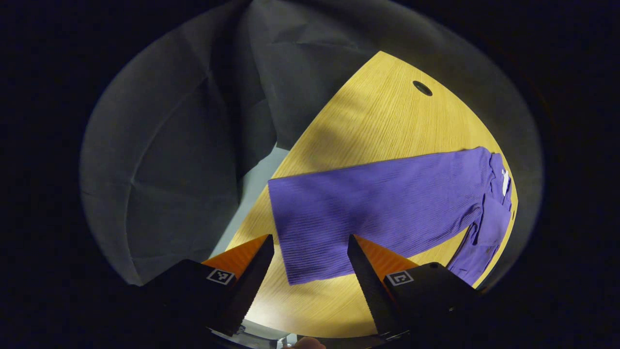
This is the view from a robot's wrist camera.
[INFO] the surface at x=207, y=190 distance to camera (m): 0.516
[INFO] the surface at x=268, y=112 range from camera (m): 0.672
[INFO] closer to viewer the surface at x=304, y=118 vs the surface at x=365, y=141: surface at x=365, y=141
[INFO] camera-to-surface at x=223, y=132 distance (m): 0.520
